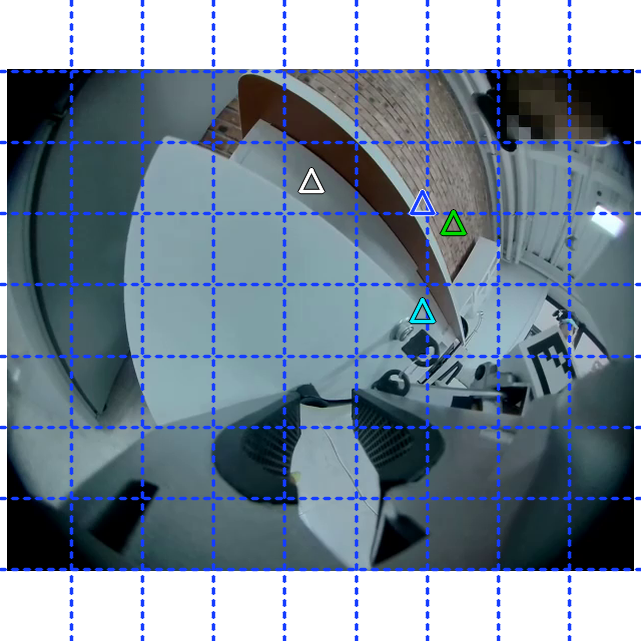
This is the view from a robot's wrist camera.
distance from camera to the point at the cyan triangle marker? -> Close to 14.3 inches.
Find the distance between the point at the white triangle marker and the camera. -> I'd say 4.6 inches.
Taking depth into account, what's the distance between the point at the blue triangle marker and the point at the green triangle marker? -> Just about 19.6 inches.
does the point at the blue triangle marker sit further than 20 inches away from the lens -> Yes.
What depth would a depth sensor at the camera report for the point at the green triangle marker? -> Roughly 34.0 inches from the viewpoint.
